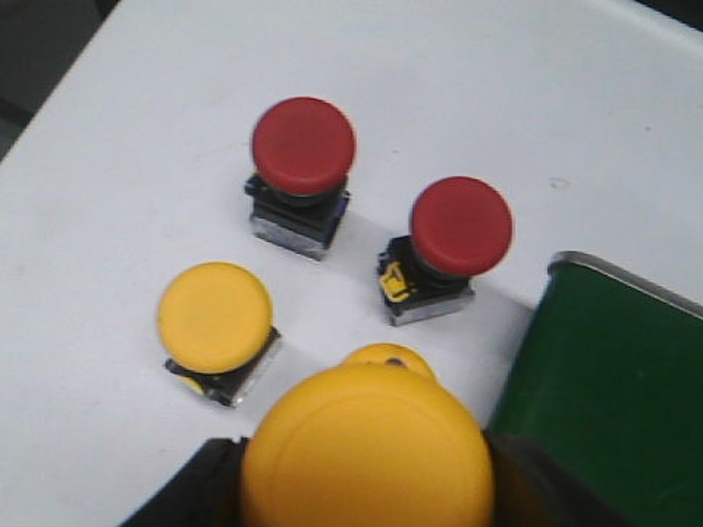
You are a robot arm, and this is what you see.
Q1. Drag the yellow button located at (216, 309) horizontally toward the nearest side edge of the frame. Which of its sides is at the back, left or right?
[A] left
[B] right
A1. B

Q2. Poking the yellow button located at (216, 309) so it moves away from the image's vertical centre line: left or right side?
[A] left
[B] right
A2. B

